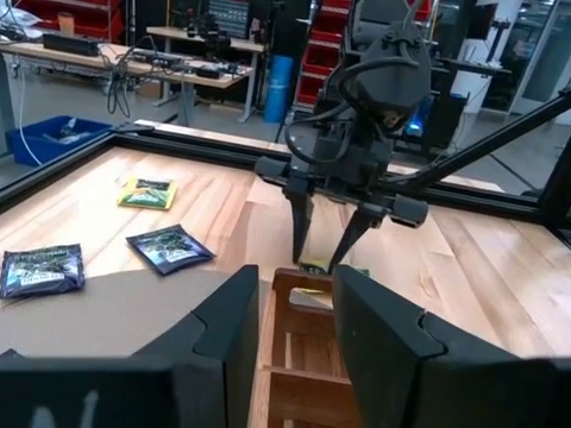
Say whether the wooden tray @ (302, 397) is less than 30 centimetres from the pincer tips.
yes
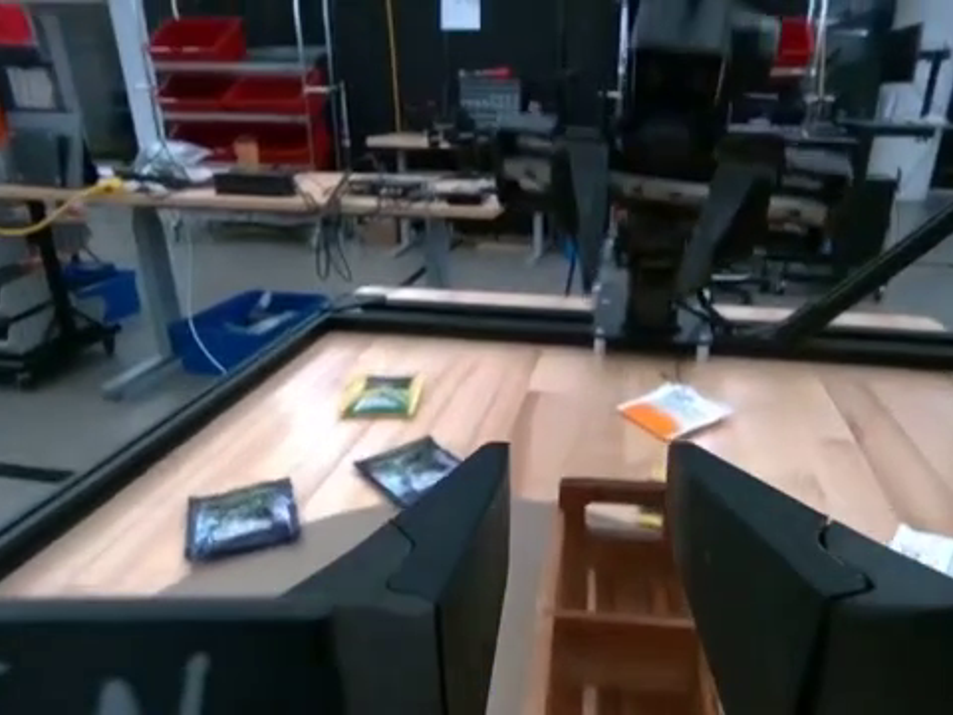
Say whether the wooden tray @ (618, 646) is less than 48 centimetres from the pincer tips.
yes
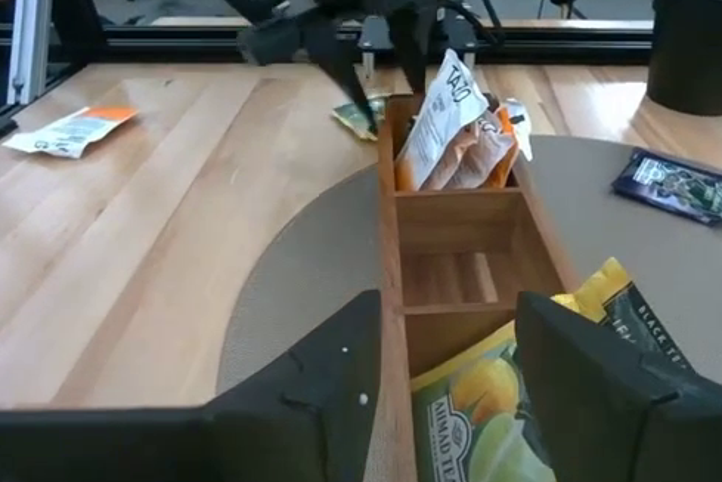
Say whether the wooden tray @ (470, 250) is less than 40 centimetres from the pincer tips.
yes
